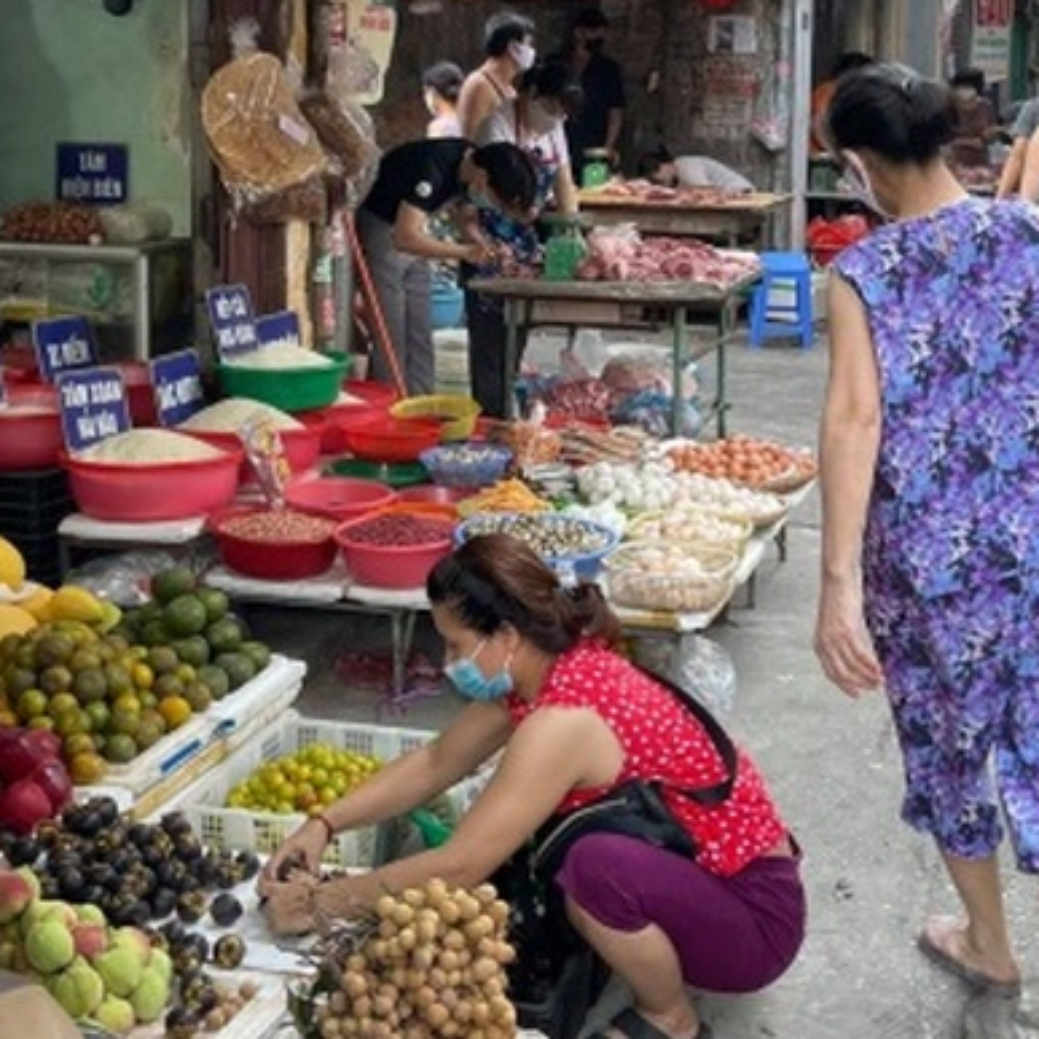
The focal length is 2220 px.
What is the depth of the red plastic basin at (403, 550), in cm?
652.0
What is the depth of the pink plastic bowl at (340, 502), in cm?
719.5
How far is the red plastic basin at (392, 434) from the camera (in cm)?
772.3
